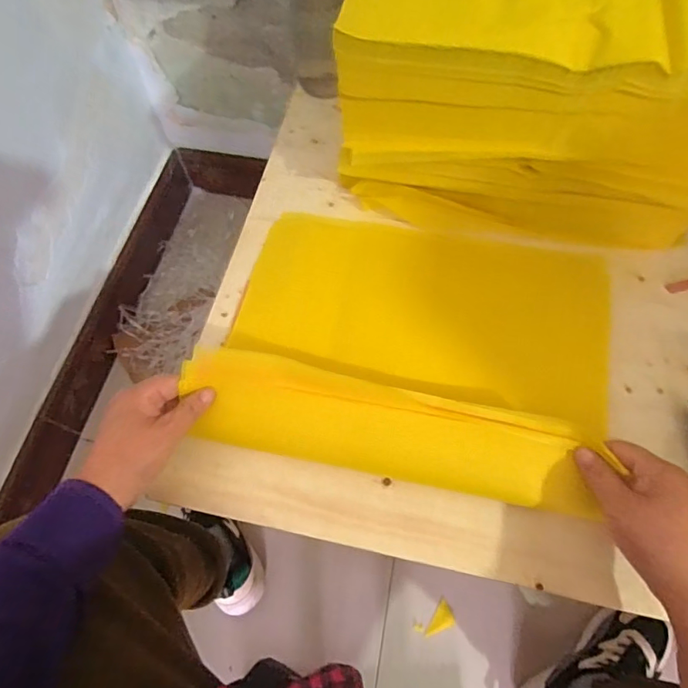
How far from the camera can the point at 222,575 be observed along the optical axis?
61.8cm

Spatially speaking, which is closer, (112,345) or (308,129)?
(308,129)

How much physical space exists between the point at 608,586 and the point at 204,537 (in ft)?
1.45

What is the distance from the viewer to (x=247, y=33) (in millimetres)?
764

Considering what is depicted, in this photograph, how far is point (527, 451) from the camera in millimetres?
373

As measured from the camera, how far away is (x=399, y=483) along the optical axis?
409mm

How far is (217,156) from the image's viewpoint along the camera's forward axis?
1.06m

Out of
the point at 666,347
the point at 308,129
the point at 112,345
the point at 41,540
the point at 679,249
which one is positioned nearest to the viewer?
the point at 41,540

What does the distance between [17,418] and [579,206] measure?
0.82 m

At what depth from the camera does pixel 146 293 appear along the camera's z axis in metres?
0.95

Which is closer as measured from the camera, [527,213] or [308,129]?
[527,213]

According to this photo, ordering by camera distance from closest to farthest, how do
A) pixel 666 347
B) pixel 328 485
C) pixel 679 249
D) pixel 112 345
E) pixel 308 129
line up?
1. pixel 328 485
2. pixel 666 347
3. pixel 679 249
4. pixel 308 129
5. pixel 112 345

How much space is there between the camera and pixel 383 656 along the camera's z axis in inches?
27.45

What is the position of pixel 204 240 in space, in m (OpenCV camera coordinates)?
(-0.315, -0.234, 1.052)

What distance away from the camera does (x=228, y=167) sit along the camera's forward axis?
42.72 inches

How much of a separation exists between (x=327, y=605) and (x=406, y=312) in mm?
517

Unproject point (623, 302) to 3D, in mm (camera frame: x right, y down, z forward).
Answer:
(285, -42, 476)

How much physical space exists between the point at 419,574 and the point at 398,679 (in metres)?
0.14

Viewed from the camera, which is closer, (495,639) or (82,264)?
(495,639)

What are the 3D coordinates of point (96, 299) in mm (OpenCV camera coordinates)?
(-449, -80, 848)

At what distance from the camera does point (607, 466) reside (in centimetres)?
34.3

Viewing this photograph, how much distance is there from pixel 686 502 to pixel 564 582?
116 millimetres

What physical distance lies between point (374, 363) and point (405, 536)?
0.15m
